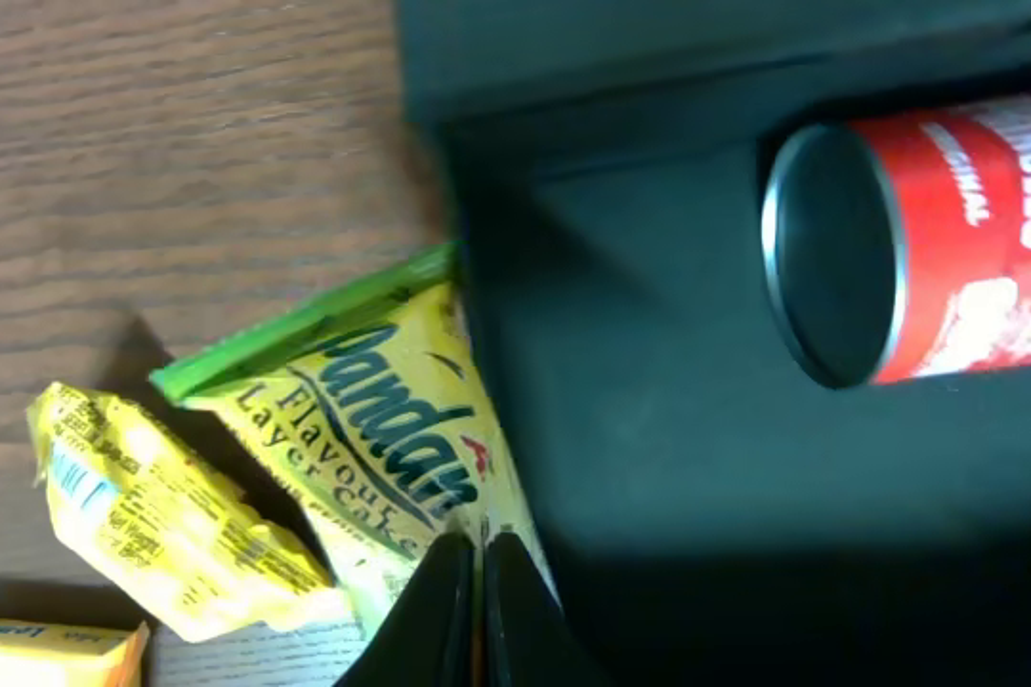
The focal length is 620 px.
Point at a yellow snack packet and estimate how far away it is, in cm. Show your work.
Location: (149, 516)
Edges: (28, 414), (287, 628)
Size in the image = √((287 − 28)² + (628 − 414)²) = 336 px
Real size ≈ 10.2 cm
Distance = focal length × real size / size in the image = 620 × 10.2 / 336 = 18.8 cm
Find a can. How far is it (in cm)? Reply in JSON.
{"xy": [921, 203], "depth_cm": 12.6}
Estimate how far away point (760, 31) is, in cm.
11.4
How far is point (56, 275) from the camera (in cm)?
20.8
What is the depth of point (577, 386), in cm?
20.3
